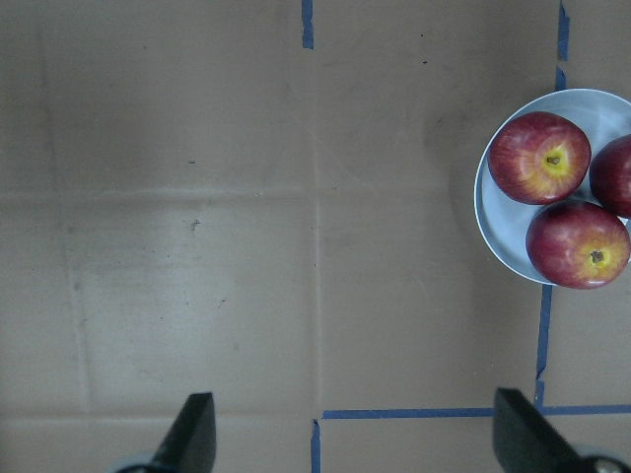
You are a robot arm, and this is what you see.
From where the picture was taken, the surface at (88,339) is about 0.472 meters away.
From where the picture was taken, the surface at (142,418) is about 0.487 meters away.
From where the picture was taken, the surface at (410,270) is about 0.458 meters away.
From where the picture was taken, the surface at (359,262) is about 0.457 meters away.
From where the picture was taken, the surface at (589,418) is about 0.485 meters away.
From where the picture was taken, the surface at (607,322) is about 0.467 meters away.
